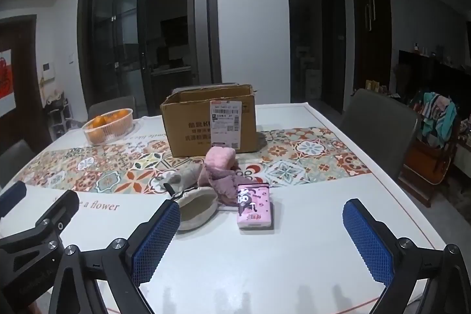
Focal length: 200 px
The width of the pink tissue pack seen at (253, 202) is 5.0 cm.
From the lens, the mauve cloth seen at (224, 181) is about 34.0 cm away.
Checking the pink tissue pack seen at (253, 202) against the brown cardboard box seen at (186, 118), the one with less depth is the pink tissue pack.
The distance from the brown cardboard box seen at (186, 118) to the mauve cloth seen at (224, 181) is 20.4 cm.
